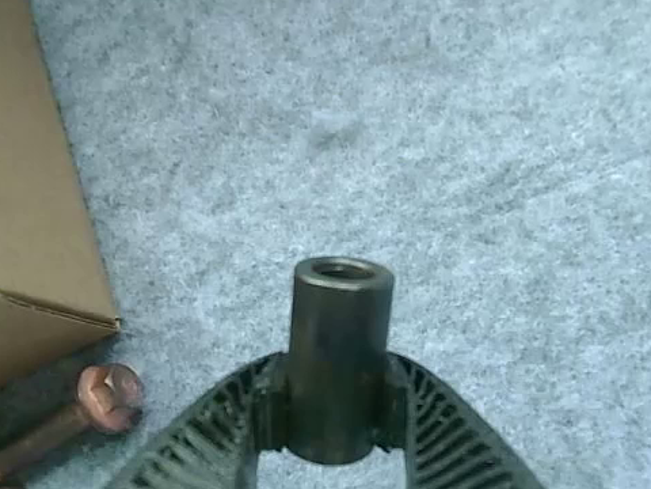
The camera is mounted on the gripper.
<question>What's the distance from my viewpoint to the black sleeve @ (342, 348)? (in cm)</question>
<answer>10.2</answer>
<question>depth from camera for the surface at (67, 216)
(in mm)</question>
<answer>193</answer>
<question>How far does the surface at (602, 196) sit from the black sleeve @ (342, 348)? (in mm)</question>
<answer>100</answer>
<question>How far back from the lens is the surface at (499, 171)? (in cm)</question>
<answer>17.3</answer>
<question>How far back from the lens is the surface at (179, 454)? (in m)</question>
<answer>0.094</answer>
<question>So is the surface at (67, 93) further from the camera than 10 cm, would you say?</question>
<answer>yes</answer>
